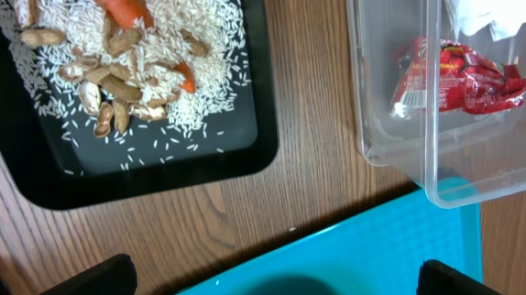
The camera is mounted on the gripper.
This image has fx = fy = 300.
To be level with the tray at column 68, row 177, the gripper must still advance 14.4 centimeters.
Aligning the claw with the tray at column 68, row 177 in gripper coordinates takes 17.4 centimeters to the left and 4.4 centimeters down.
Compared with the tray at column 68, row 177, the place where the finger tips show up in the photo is lower.
